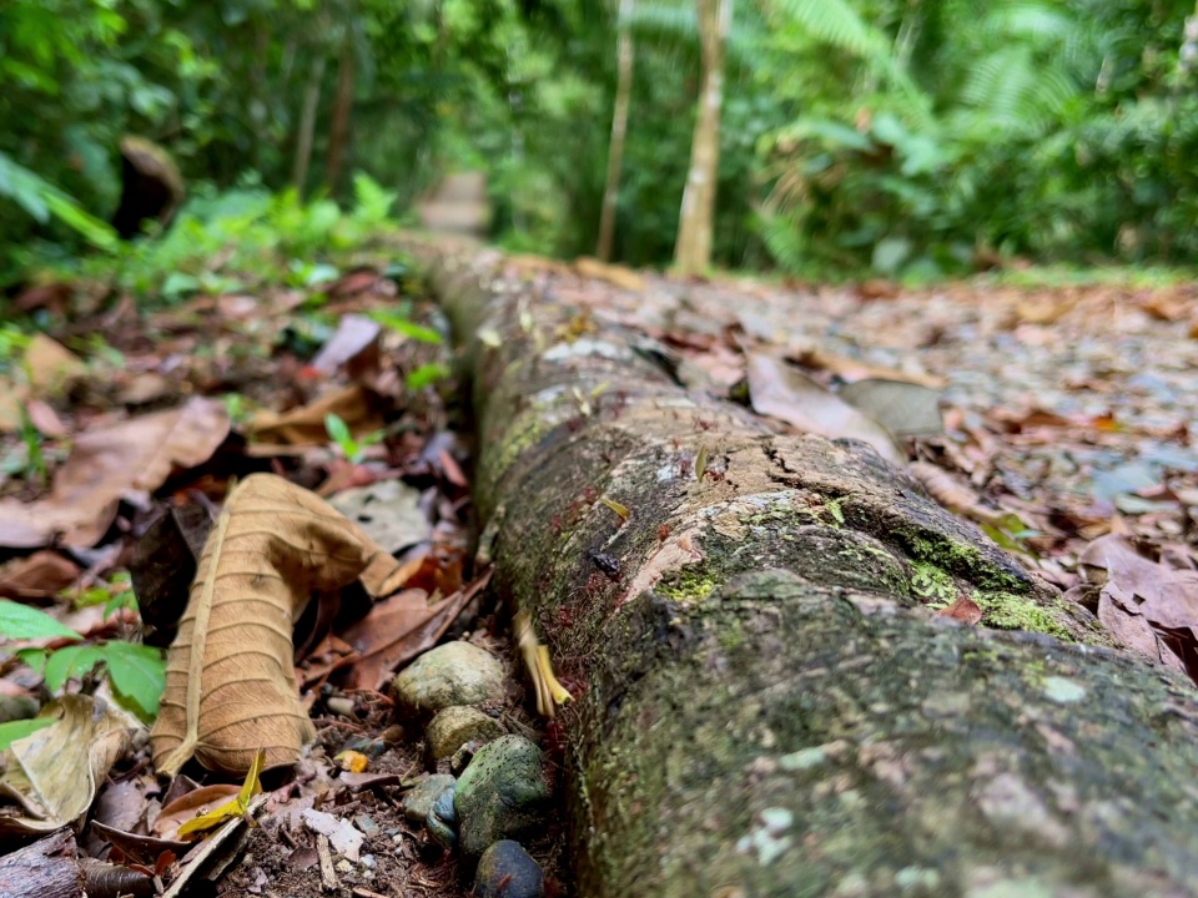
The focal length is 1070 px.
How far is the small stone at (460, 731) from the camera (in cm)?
34.6
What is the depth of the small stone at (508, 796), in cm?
30.7
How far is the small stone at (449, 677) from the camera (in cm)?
37.1
